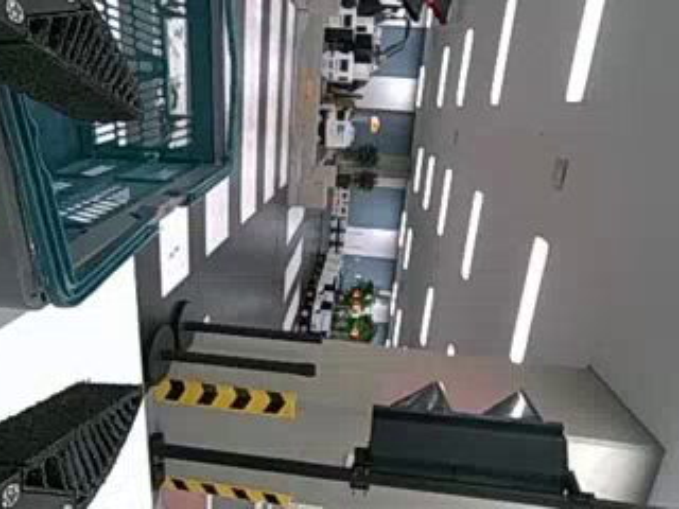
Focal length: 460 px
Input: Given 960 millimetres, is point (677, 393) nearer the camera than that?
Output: No
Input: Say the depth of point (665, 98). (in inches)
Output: It's roughly 105.6 inches from the lens.
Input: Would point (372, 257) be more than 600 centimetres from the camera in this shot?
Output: Yes
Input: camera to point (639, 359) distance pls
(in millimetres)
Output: The camera is 2675 millimetres from point (639, 359).
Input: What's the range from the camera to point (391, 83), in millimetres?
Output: The depth is 13263 millimetres.
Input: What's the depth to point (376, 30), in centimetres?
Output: It's about 936.5 centimetres away.
